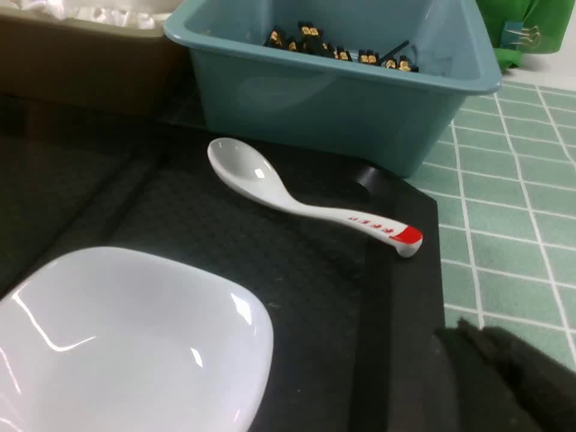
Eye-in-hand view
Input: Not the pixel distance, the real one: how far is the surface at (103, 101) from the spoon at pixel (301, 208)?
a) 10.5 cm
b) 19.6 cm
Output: b
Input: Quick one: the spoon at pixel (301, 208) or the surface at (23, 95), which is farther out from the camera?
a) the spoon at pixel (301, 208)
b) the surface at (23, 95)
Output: b
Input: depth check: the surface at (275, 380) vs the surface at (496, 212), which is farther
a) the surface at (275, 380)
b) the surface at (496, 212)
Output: b
